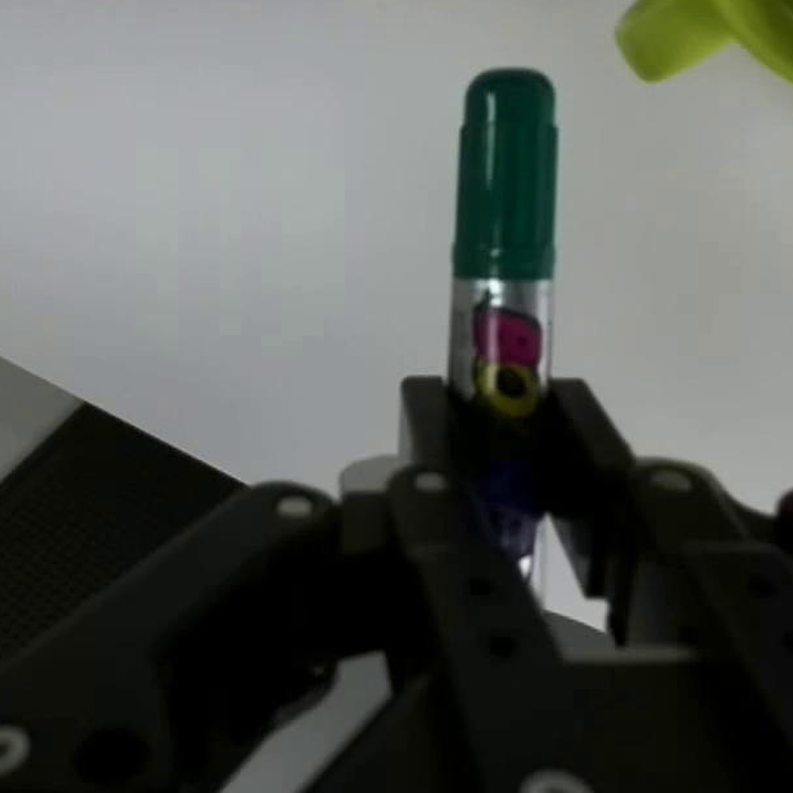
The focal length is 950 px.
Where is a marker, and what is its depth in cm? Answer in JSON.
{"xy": [506, 164], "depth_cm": 15.6}
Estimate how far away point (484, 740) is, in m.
0.074
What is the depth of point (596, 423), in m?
0.149
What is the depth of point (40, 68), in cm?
46.2
